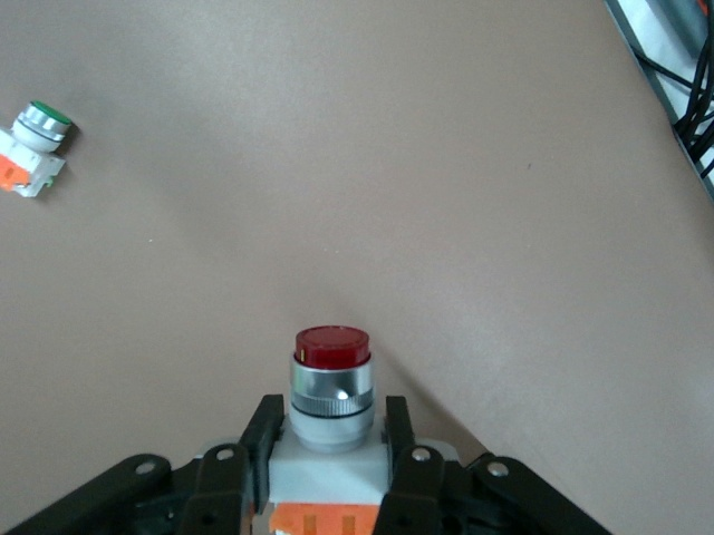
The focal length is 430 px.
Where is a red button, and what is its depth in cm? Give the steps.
Pixel: (330, 346)
Endpoints: (296, 347), (368, 347)
Size in the image = 368 - 296 = 72 px
Real size ~ 2.2 cm
Depth = focal length * real size / size in the image = 430 * 2.2 / 72 = 13.1 cm
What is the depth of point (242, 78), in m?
0.33
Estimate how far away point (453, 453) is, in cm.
37.9
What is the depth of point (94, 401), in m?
0.36
